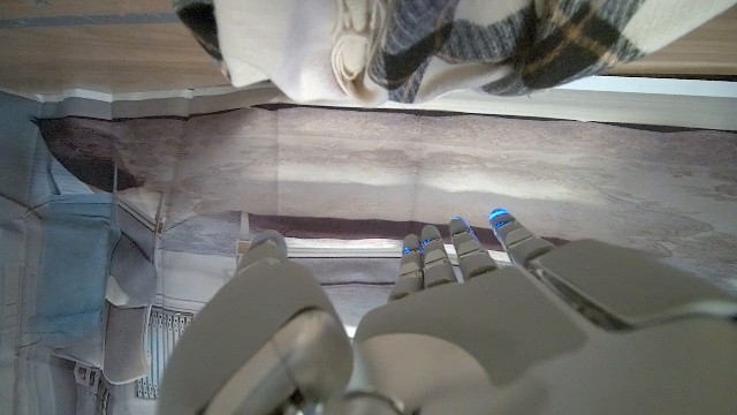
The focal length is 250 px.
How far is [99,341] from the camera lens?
0.590 m

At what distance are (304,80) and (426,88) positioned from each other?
0.299ft

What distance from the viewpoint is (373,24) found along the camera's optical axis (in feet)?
0.489

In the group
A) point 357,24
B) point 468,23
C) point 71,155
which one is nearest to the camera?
point 468,23

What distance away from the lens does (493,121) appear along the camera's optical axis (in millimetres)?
396

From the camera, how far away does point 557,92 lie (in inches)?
14.49

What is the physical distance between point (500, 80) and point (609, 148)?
35.2 centimetres

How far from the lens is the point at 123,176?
547 mm

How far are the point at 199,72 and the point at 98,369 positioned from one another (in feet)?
2.199

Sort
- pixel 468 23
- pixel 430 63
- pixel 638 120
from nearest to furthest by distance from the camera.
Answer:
1. pixel 468 23
2. pixel 430 63
3. pixel 638 120

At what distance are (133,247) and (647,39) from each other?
76.0 cm

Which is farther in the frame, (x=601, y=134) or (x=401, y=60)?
(x=601, y=134)

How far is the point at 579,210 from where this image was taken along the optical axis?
401mm

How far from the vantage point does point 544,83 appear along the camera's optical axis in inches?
5.63

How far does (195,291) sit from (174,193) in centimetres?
17.5

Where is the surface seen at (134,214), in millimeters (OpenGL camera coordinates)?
(-484, 10, -524)

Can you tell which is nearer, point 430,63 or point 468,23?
point 468,23

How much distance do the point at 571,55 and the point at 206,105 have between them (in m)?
0.557

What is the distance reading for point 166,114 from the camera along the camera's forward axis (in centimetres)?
51.8

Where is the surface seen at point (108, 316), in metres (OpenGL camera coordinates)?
(-0.580, -0.196, -0.566)

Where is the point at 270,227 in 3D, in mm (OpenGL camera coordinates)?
(-174, -12, -445)

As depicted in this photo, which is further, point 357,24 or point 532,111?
point 532,111

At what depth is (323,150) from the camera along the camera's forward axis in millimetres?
424
